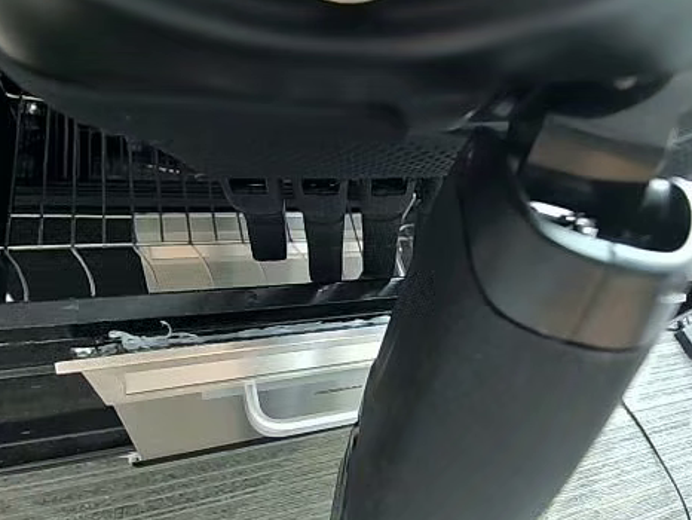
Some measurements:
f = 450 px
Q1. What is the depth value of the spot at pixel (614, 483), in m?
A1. 0.851

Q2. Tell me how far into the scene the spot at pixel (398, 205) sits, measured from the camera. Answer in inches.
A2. 5.2

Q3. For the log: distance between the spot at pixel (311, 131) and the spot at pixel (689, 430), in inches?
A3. 47.7

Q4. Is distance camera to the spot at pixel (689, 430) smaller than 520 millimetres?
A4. No

